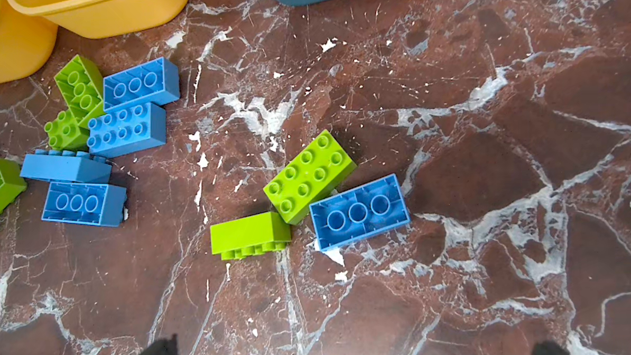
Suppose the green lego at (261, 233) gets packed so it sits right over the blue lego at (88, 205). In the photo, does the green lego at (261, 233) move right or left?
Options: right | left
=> left
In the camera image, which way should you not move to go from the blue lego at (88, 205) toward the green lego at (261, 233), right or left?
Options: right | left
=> left
